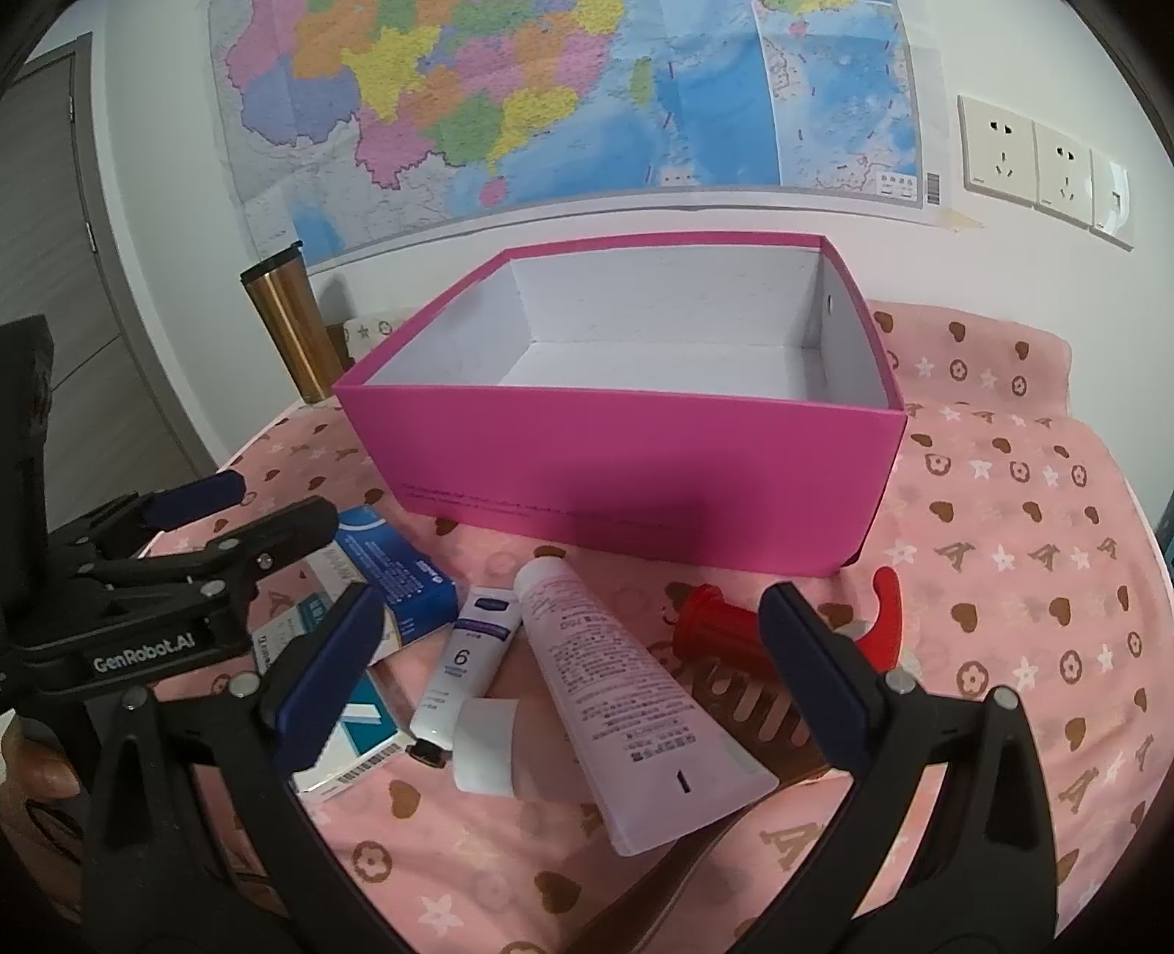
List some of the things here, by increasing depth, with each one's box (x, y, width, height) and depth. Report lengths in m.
- pink squeeze tube: [514, 557, 264, 299]; 0.103 m
- red plastic hook: [856, 567, 47, 105]; 0.127 m
- white plastic cap: [452, 698, 66, 100]; 0.139 m
- pink box: [335, 232, 571, 343]; 0.154 m
- teal white box: [252, 593, 160, 208]; 0.160 m
- white plastic cap: [514, 556, 63, 42]; 0.206 m
- teal white box: [307, 506, 152, 157]; 0.206 m
- small white tube: [407, 587, 114, 181]; 0.212 m
- gold tumbler: [241, 241, 102, 163]; 0.413 m

